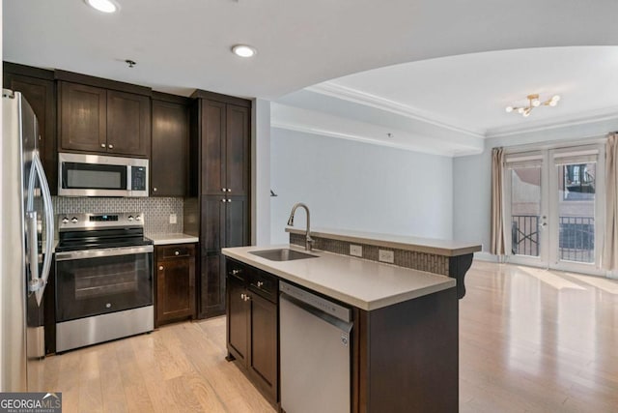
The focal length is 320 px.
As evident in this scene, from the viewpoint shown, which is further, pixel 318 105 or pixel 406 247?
pixel 318 105

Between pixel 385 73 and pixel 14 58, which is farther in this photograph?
pixel 385 73

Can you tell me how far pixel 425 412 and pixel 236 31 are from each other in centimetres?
258

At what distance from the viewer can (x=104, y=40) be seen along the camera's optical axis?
2.33m

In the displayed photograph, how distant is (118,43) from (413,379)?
9.62 feet

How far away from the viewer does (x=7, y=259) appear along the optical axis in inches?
55.7

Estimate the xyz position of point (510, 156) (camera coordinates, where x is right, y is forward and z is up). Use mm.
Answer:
(4112, 6531, 1025)

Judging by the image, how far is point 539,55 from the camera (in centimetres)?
327

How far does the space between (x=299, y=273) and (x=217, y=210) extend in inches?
80.4

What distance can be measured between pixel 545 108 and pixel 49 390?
22.8ft

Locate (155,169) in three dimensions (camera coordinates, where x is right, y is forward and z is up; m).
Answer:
(-1.65, 3.45, 0.40)

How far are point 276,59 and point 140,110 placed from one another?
5.26 ft

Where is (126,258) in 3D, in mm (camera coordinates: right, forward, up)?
(-1736, 3051, -497)

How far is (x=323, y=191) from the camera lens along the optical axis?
215 inches

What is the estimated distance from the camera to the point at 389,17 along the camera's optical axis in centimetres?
203

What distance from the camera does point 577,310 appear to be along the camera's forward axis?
3.78 m

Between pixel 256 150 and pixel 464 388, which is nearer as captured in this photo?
pixel 464 388

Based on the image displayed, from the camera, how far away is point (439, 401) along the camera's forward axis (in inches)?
66.6

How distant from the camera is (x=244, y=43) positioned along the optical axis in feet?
7.82

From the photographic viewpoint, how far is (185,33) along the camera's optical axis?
2252mm

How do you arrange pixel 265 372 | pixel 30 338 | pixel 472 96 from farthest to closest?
pixel 472 96 → pixel 265 372 → pixel 30 338

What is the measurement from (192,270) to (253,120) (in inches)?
72.0

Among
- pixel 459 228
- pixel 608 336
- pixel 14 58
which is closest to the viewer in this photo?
pixel 14 58
